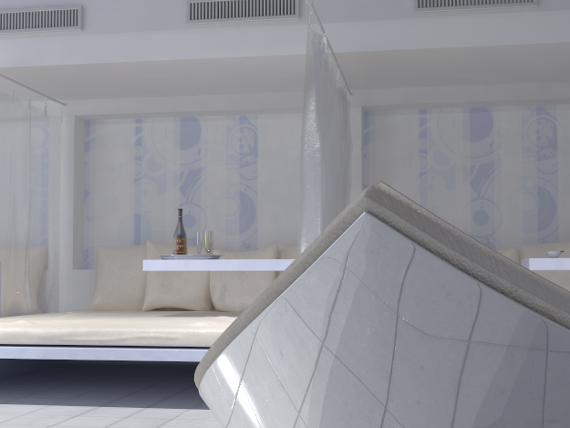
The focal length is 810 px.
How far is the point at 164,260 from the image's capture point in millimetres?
4772

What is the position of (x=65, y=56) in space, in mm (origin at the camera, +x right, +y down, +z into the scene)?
(-1402, -1006, 5218)

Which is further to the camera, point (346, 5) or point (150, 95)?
point (150, 95)

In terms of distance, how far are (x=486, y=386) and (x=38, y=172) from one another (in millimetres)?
5352

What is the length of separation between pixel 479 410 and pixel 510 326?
4.6 inches

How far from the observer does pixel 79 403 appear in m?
4.15

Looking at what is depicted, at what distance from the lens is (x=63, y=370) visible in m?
5.63

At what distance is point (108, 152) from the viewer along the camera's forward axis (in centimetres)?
640

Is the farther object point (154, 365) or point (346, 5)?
point (154, 365)

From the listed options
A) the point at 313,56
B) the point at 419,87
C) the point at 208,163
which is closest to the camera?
the point at 313,56

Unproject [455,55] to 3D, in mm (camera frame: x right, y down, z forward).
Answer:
(1043, -969, 4955)

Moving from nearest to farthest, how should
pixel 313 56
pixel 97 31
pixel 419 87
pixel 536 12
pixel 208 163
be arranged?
pixel 313 56, pixel 536 12, pixel 97 31, pixel 419 87, pixel 208 163

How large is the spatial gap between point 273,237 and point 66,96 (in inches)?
74.0

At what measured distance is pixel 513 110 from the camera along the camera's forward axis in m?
5.87

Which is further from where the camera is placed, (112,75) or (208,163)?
(208,163)

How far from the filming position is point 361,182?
19.1ft

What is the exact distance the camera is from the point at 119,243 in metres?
6.32

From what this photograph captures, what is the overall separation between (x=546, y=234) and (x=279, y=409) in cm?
510

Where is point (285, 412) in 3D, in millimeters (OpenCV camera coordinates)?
(0, 253, 1026)

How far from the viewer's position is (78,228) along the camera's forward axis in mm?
6288

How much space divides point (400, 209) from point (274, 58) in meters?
4.34

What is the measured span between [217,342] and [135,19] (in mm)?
4402

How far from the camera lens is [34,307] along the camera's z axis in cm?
565
